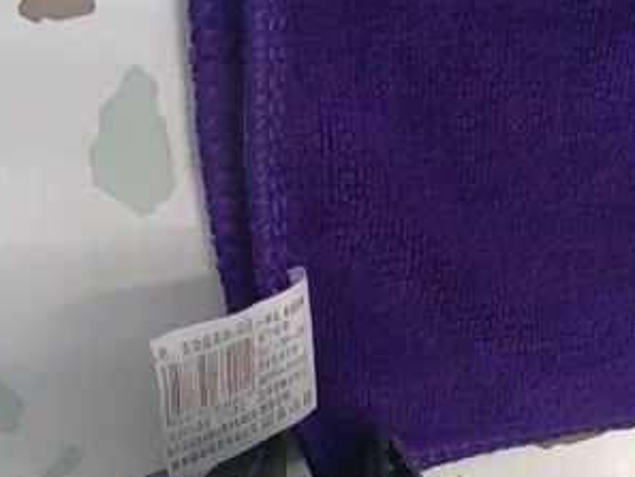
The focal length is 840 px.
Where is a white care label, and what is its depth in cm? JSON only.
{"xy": [238, 377], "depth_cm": 12.9}
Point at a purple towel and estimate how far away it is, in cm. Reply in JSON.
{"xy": [623, 101], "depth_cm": 14.5}
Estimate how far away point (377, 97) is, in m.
0.13
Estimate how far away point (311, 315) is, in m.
0.14
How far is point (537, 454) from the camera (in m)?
0.18
